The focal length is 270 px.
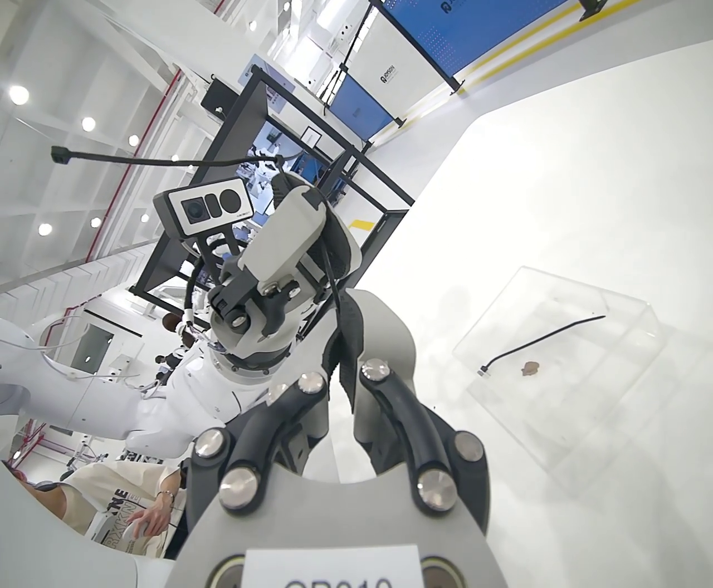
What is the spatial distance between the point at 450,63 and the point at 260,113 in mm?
2541

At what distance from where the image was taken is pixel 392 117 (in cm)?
392.9

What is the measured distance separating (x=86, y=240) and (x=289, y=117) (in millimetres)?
3451

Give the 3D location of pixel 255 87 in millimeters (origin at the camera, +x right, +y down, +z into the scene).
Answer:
(-298, -643, 780)

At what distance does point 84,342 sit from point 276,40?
5.524 metres

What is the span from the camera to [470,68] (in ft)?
8.205

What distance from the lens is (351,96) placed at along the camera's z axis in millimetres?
4073

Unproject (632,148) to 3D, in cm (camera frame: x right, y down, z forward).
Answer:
(25.9, -13.7, 22.2)

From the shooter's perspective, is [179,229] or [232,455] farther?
[179,229]

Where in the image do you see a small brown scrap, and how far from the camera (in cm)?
(531,368), 21.0 cm

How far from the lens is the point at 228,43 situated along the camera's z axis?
117.64 inches

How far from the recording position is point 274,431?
2.76 inches

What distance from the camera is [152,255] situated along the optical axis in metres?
0.834

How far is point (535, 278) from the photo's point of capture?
0.247 m

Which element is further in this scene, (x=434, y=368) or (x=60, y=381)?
(x=60, y=381)

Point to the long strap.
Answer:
(166, 162)

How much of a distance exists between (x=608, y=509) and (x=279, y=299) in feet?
0.700

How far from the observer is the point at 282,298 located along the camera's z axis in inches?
5.68

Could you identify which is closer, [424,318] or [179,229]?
[179,229]

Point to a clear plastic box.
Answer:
(630, 312)
